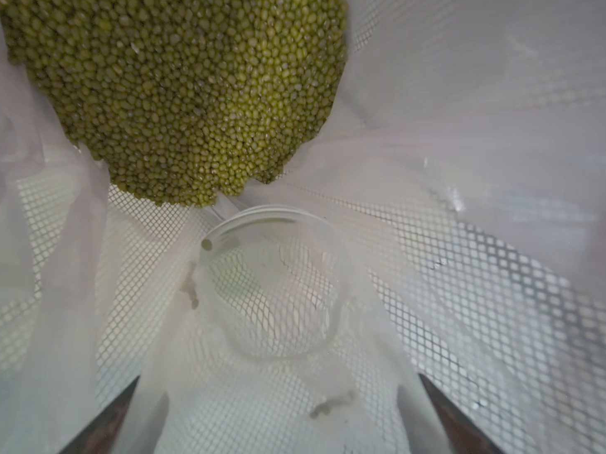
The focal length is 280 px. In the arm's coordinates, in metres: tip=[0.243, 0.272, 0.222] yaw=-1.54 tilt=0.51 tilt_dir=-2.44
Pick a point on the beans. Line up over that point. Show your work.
Beans: at (182, 78)
Going straight down, the gripper lands at: (212, 133)
Error right in the picture ~ -0.011 m
Error up in the picture ~ 0.032 m
Picture right, in the arm's axes = (cos(yaw), sin(yaw)) = (cos(-1.54), sin(-1.54)) = (0.031, -1.000)
Picture up, in the arm's axes = (-sin(yaw), cos(yaw)) = (1.000, 0.031)
Move = error right * picture right + error up * picture up = -0.011 * (0.031, -1.000) + 0.032 * (1.000, 0.031) = (0.032, 0.012) m
Goal = tip + move = (0.243, 0.272) + (0.032, 0.012) = (0.275, 0.284) m
Length of the move = sqrt(0.032**2 + 0.012**2) = 0.034 m
Lined up to begin with (within 0.02 m)? 0.034 >= 0.02, so no
